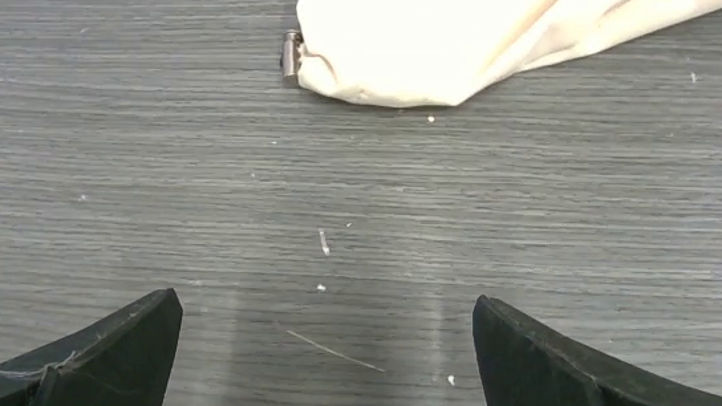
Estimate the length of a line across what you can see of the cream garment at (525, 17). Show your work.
Actual size ≈ 15.5 cm
Opposite edges: (299, 17), (690, 17)
Size in pixels = 690 - 299 = 391 px
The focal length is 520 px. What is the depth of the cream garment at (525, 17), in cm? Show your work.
Distance from the camera = focal length × actual size / size in pixels = 520 × 15.5 / 391 = 20.6 cm
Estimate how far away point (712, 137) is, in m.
0.196
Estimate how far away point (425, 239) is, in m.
0.192
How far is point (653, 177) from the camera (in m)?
0.193
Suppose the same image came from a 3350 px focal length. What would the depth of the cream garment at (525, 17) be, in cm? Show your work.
Distance from the camera = focal length × actual size / size in pixels = 3350 × 15.5 / 391 = 132.8 cm
